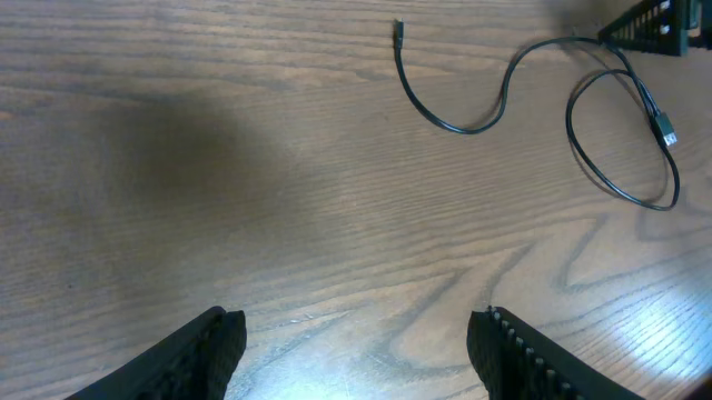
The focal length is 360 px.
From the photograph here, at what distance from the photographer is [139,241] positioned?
0.227m

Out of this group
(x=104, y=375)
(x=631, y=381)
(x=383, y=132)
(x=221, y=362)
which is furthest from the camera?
(x=631, y=381)

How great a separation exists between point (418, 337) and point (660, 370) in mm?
269

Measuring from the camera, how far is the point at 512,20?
1.345 feet

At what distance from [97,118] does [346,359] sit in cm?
23.4

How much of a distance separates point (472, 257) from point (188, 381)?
270mm

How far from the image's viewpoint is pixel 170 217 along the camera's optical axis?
0.777 feet

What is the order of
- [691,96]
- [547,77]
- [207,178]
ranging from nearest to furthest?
[207,178], [547,77], [691,96]

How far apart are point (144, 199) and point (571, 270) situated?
0.368 metres

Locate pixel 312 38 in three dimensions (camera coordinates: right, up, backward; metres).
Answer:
(-0.041, 0.140, -0.311)

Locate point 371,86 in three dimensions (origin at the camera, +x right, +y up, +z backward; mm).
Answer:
(11, 101, -319)

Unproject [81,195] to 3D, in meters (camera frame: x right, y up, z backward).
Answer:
(-0.172, 0.003, -0.222)

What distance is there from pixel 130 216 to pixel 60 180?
0.045m

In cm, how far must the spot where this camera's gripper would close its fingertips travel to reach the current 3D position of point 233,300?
16.7

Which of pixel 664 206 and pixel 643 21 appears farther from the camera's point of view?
pixel 664 206

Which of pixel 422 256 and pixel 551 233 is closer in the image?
pixel 422 256

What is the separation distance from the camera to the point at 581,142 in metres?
0.398

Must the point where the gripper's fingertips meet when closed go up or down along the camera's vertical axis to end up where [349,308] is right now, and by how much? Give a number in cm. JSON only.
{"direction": "down", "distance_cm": 4.5}

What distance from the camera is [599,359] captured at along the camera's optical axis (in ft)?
1.082

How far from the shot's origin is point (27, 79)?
0.749 ft

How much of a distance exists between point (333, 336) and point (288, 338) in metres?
0.031

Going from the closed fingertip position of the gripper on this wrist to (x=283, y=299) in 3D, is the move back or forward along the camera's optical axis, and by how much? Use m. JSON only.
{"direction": "forward", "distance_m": 0.153}

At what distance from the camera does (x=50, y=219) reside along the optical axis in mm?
214

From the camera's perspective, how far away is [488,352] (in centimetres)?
9.3

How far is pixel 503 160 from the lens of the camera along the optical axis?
35.1 centimetres

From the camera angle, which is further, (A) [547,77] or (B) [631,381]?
(A) [547,77]

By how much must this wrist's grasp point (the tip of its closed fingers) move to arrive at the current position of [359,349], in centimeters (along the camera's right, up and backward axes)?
(0.2, -7.3, -16.3)
